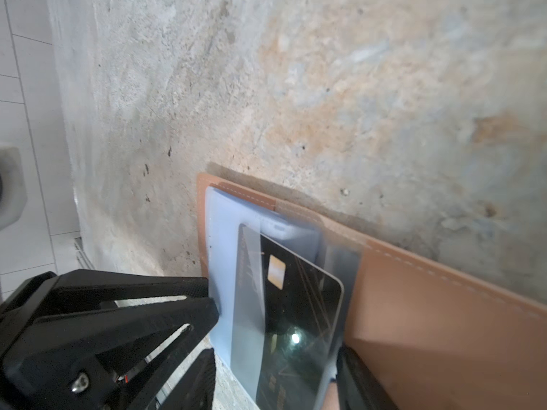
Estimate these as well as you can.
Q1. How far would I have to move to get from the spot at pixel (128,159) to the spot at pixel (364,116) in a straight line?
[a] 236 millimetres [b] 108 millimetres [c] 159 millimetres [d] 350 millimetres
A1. a

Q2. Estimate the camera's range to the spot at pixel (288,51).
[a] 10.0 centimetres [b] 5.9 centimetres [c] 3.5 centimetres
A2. a

